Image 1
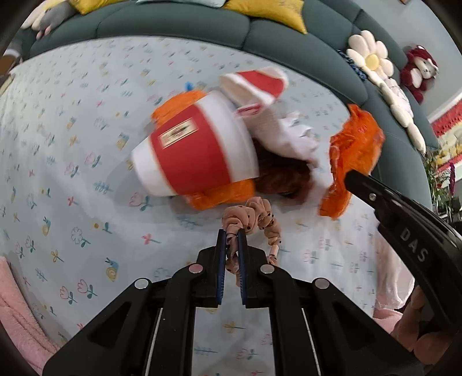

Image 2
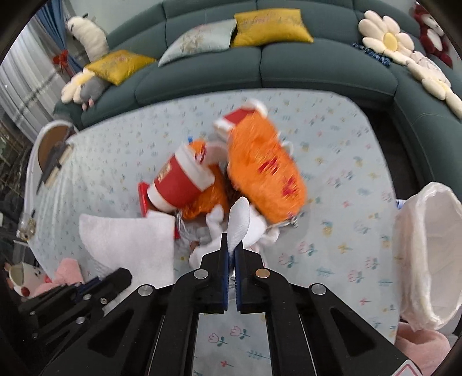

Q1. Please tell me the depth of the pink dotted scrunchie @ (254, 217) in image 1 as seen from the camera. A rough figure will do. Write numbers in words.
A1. thirteen centimetres

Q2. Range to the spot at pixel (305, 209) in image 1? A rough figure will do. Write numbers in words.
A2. twenty centimetres

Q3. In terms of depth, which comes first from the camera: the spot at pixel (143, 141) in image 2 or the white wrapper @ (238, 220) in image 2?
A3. the white wrapper @ (238, 220) in image 2

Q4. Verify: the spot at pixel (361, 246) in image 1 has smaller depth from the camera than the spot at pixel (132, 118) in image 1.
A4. no

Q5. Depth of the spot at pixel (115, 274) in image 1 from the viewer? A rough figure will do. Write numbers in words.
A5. twelve centimetres

